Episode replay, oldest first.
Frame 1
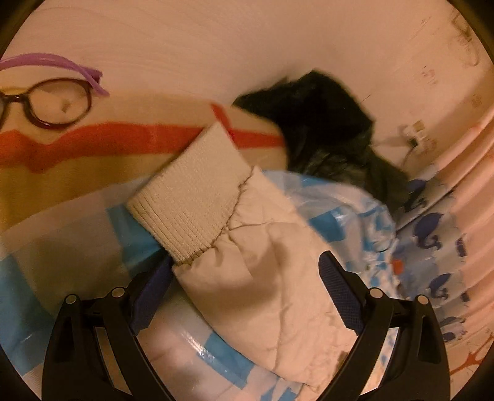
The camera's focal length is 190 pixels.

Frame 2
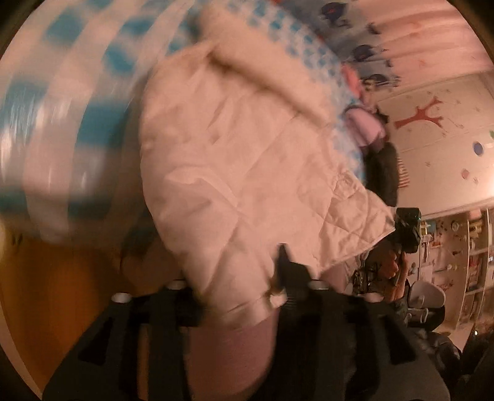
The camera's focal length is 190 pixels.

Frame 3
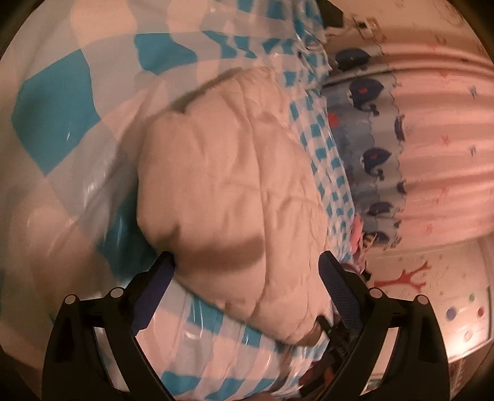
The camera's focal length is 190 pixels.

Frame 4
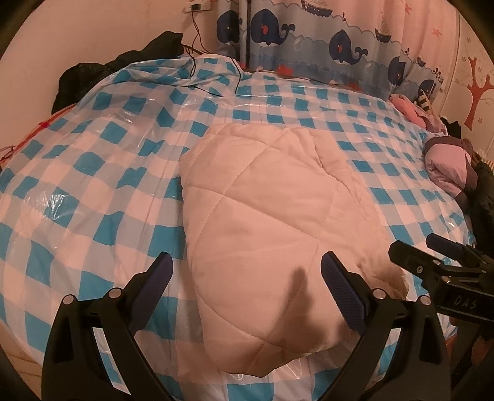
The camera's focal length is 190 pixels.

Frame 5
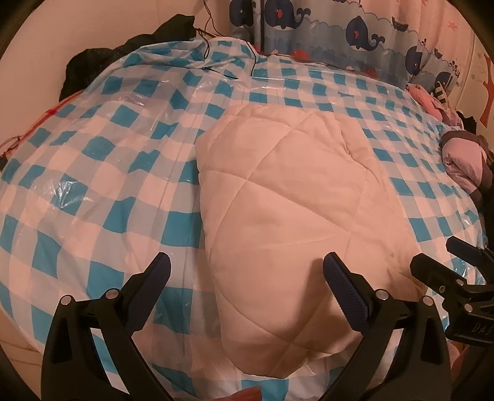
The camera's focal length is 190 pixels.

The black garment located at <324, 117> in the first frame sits 20.9 cm from the camera.
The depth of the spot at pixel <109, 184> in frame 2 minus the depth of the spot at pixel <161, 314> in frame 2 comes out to 10.3 cm.
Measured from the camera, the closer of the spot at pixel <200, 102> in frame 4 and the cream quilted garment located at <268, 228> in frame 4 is the cream quilted garment located at <268, 228> in frame 4.
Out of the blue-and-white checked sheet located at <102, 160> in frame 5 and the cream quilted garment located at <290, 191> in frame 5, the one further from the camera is the blue-and-white checked sheet.
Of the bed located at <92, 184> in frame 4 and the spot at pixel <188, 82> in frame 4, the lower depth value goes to the bed located at <92, 184> in frame 4.
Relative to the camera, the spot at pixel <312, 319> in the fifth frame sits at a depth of 9.9 cm.
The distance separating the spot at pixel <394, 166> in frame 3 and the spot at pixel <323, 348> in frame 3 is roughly 113.7 cm.
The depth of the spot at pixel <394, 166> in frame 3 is 95.9 cm.
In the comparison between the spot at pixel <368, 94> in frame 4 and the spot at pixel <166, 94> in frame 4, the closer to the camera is the spot at pixel <166, 94> in frame 4.
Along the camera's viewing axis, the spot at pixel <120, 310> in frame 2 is 5.7 cm out.
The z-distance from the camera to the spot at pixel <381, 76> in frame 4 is 73.4 cm.
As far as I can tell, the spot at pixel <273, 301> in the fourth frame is 11.9 cm from the camera.
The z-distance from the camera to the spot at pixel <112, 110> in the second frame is 15.0 cm.
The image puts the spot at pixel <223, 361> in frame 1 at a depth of 10.4 cm.
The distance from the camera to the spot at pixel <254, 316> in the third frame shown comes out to 15.4 cm.
